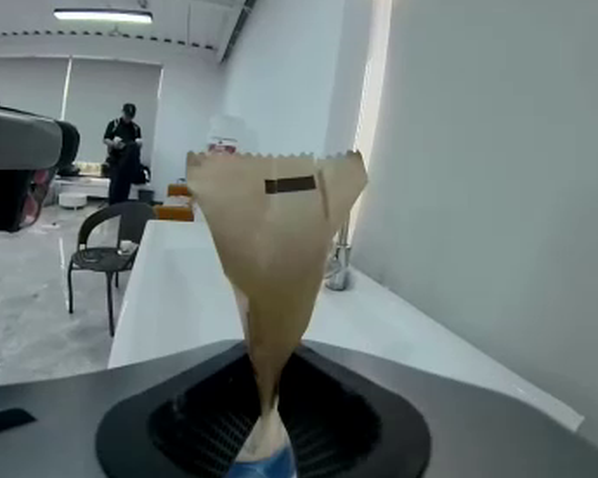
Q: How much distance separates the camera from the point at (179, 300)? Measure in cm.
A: That's 47.6 centimetres.
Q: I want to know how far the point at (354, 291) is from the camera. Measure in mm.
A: 606 millimetres from the camera.
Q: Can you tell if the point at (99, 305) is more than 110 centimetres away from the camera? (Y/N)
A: Y
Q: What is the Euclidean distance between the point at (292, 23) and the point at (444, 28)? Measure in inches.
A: Just about 37.4 inches.
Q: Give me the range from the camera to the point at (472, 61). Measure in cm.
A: 47.5 centimetres or so.
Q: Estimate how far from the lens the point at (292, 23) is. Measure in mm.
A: It's about 1124 millimetres away.
